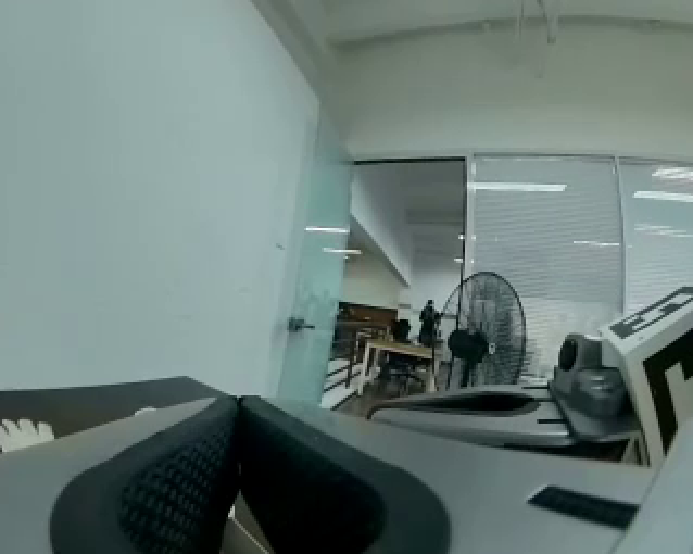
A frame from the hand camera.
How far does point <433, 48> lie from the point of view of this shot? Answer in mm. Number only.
2847
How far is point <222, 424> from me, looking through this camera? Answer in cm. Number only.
9.4
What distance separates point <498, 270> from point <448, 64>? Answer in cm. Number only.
189.6
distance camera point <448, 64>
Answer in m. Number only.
2.810
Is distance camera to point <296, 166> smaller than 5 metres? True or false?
true
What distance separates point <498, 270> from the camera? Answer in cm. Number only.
263.3
